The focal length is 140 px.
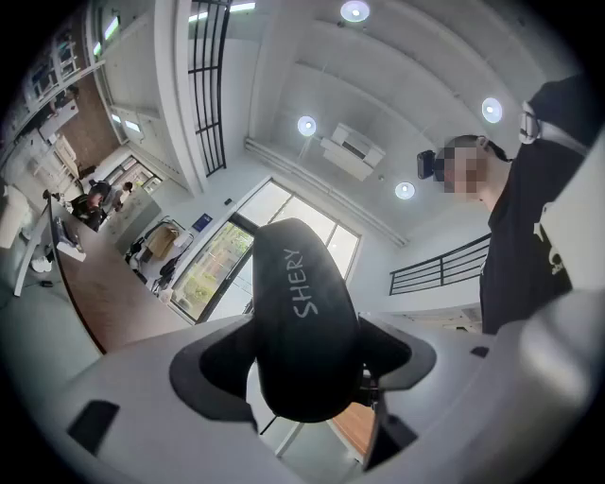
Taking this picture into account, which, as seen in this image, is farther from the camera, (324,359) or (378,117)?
(378,117)

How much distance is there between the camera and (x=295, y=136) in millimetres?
4164

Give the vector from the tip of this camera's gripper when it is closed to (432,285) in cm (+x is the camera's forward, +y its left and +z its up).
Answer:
(246.1, -289.4, -91.9)

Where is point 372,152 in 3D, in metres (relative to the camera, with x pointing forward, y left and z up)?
(3.112, -1.719, 2.317)

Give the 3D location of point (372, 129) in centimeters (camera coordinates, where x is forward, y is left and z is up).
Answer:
(326.2, -193.9, 330.0)

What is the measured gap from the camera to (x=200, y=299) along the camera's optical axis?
8.703 feet

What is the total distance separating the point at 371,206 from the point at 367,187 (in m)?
0.655

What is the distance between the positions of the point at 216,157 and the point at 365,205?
4.645 m

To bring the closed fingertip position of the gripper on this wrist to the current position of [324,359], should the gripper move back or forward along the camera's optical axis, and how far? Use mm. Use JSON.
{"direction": "back", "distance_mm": 31}

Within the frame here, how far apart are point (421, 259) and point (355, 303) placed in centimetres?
214.6

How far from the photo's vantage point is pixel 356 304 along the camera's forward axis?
3272 millimetres

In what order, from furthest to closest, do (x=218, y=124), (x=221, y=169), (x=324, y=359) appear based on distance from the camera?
(x=221, y=169) > (x=218, y=124) > (x=324, y=359)

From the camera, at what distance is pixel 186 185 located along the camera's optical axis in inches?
110.46

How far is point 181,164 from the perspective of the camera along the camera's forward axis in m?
2.210

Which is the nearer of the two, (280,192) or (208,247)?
(208,247)

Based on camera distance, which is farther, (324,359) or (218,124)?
(218,124)

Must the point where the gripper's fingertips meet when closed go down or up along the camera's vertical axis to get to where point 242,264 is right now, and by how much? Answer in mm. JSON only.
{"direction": "down", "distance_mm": 454}

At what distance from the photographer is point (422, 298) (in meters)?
2.609

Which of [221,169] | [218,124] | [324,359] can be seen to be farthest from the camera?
[221,169]

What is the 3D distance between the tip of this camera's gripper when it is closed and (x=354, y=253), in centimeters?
423.2

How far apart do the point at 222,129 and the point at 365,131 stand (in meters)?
3.957

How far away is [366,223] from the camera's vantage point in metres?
4.314

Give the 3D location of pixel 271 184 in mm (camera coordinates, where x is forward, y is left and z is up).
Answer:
(4392, 1109, 1891)

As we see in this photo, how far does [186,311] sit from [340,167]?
575.7 cm

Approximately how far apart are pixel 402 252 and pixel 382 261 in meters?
0.770

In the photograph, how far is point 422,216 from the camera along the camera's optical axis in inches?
158.31

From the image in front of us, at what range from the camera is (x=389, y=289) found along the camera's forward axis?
368.9cm
